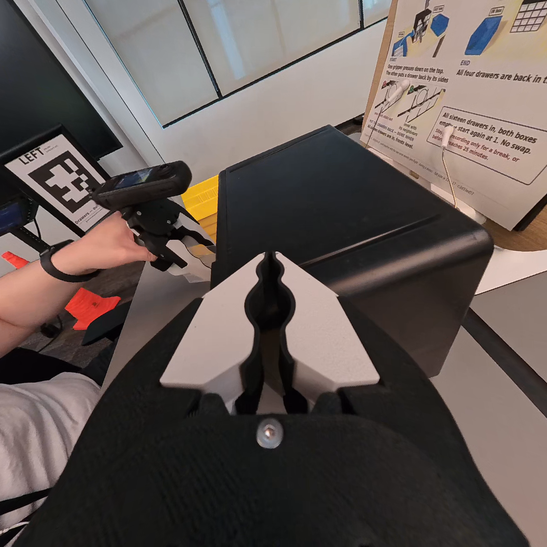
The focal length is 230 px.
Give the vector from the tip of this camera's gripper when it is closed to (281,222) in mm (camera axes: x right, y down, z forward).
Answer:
(8, -27, 28)

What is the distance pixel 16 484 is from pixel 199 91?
2.982 metres

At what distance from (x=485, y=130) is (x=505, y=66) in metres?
0.044

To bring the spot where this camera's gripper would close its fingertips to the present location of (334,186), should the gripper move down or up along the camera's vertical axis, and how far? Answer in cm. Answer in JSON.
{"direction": "up", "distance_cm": 5.9}

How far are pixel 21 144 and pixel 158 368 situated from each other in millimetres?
1054

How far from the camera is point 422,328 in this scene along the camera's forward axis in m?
0.163

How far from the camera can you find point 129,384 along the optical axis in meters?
0.064

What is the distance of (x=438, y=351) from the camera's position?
0.657 ft

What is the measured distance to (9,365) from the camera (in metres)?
0.531

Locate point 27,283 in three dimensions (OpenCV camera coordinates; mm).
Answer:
(-372, 15, 347)

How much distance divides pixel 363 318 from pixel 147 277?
647 mm

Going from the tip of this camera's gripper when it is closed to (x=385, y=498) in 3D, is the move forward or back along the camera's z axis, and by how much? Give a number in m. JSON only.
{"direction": "back", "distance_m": 0.112}

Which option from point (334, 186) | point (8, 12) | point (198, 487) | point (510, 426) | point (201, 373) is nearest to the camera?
point (198, 487)

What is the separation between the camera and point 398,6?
0.286 meters

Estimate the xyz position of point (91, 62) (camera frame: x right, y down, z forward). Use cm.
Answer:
(-158.0, -183.5, 199.4)

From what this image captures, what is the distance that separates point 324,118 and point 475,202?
299.4 cm

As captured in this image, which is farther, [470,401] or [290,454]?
[470,401]

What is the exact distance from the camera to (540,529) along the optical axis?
0.578ft

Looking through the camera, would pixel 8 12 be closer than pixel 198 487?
No

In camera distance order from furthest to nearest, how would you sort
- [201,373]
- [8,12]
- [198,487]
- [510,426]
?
[8,12] → [510,426] → [201,373] → [198,487]

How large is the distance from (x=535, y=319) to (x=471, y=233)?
0.255 meters

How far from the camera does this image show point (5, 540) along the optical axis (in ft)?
0.953

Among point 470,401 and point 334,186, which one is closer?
point 334,186

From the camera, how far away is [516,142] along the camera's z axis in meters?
0.184

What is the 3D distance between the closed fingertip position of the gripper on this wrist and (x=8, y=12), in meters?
1.644

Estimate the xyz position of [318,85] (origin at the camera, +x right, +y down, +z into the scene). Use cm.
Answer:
(47.3, -199.3, 243.4)

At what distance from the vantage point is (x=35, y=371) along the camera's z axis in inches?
22.31
